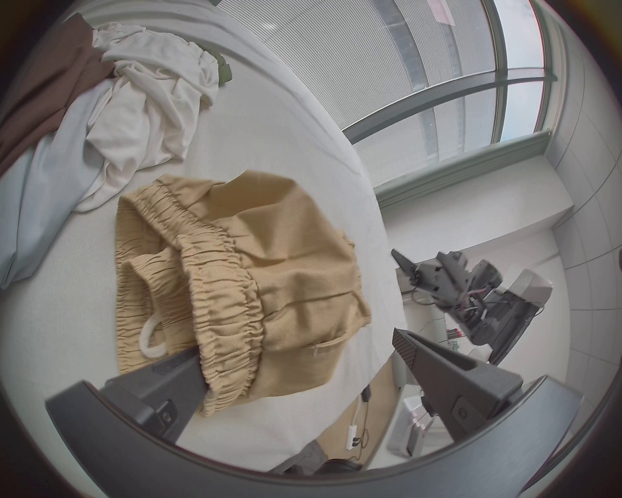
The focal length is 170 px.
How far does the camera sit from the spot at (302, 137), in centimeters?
41.7 cm
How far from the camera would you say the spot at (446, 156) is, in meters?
1.320 m
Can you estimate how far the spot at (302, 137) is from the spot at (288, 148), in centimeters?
11.9 cm
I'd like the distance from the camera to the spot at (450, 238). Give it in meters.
1.539 m
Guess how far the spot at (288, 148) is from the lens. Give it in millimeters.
341 mm
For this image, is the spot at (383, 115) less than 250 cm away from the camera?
Yes
